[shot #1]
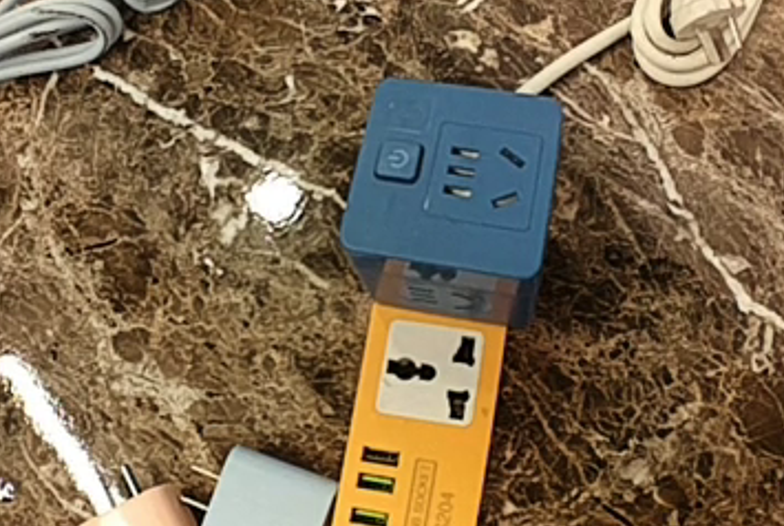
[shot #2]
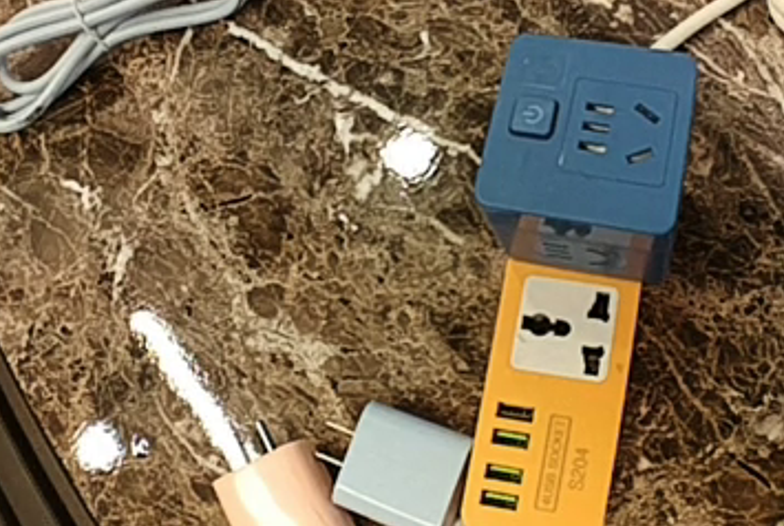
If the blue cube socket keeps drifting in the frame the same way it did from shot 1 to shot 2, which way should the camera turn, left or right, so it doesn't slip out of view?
Right.
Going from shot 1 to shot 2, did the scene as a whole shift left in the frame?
No.
